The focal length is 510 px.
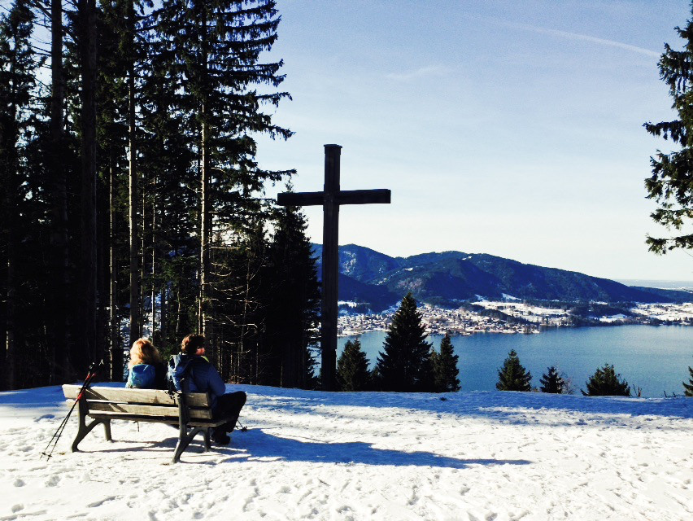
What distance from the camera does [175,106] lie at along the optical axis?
13.5 meters

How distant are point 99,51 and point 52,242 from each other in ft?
16.4

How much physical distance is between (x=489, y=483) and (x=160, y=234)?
559 inches

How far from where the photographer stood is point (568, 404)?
9406 millimetres

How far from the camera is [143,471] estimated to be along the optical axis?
5000 millimetres

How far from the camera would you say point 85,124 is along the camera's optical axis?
10.6 meters

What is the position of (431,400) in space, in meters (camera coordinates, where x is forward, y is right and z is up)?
(9.73, 1.61, -2.65)

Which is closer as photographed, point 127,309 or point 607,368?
point 127,309

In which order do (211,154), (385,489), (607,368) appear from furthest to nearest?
(607,368) → (211,154) → (385,489)

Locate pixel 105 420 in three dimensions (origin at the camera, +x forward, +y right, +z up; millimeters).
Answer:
(5891, -2772, -1837)

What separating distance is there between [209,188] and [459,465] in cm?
1028

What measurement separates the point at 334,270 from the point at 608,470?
5440 mm

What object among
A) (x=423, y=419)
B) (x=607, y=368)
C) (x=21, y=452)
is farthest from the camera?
(x=607, y=368)

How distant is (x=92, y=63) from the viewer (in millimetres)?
10633

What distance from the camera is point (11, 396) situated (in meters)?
8.56

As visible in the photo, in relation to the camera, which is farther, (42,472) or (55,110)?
(55,110)

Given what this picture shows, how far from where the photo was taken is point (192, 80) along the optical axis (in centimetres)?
1284

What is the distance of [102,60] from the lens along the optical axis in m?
14.0

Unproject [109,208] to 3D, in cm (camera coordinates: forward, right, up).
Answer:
(1945, -900, 196)

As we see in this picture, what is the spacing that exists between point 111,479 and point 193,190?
35.4 feet

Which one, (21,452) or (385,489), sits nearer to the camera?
(385,489)

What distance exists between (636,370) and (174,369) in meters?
87.9

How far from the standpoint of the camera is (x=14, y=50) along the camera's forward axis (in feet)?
46.6
